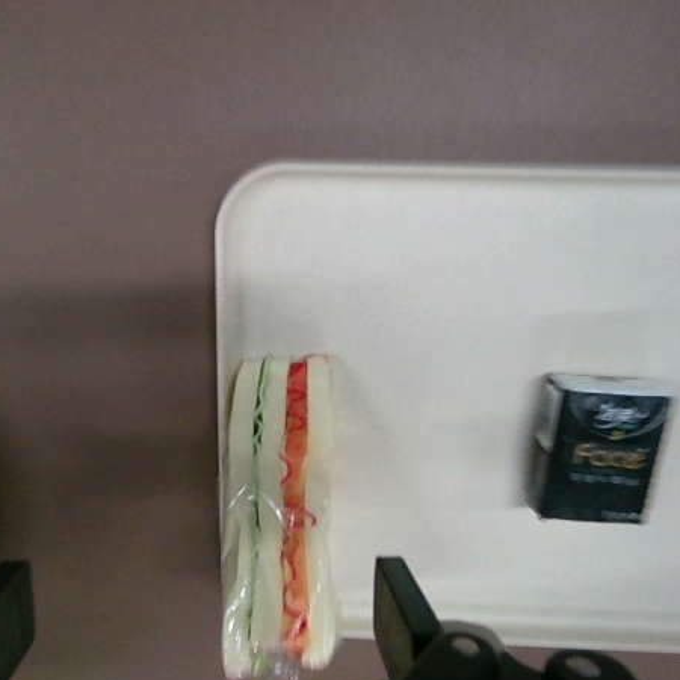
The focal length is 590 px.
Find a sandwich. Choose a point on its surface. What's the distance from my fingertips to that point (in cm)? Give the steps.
Where the fingertips would meet: pixel (235, 558), depth ≈ 16.3 cm
Sandwich: pixel (278, 516), depth ≈ 25.9 cm
Forward = object depth - fingertip depth = 25.9 - 16.3 = 9.6 cm
Right of the fingertips ≈ 1.2 cm
Down from the fingertips ≈ 1.2 cm
Distance = √(forward² + right² + down²) = √(9.6² + 1.2² + 1.2²) = 9.7 cm
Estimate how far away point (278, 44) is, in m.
0.268
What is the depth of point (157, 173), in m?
0.288
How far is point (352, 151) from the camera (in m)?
0.280
